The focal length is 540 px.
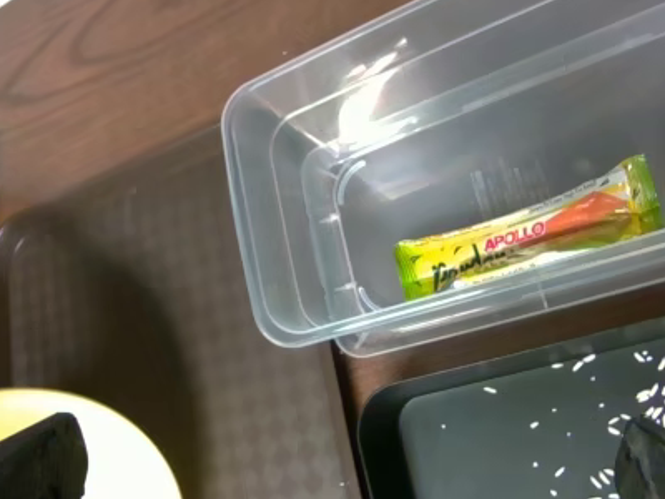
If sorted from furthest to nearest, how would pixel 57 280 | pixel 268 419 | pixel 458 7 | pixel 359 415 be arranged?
pixel 57 280
pixel 268 419
pixel 359 415
pixel 458 7

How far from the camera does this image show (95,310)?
41.7 centimetres

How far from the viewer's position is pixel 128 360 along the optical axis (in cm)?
39.4

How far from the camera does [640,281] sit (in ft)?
0.879

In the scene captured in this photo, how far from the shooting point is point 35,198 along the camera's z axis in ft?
1.550

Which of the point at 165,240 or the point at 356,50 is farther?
the point at 165,240

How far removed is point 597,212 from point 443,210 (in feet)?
0.279

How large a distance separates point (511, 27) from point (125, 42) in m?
0.336

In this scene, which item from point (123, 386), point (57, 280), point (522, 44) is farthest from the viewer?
point (57, 280)

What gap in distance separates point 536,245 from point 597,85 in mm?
98

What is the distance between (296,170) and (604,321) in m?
0.185

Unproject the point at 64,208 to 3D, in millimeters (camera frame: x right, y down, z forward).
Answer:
(-220, -33, 447)

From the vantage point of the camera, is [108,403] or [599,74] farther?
[108,403]

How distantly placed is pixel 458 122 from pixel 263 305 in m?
0.171

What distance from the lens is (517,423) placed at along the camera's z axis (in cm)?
28.0

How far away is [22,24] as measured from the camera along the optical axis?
1.727 feet

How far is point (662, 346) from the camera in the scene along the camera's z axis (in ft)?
0.850

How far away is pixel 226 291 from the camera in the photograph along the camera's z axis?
1.214 feet

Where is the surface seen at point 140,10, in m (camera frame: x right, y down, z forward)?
(-0.161, -0.201, 0.462)

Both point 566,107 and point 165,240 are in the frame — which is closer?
point 566,107

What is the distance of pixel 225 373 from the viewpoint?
0.359 metres

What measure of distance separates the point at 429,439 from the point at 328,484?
6.8 centimetres

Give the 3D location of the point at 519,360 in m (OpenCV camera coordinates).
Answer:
(0.100, 0.059, 0.282)
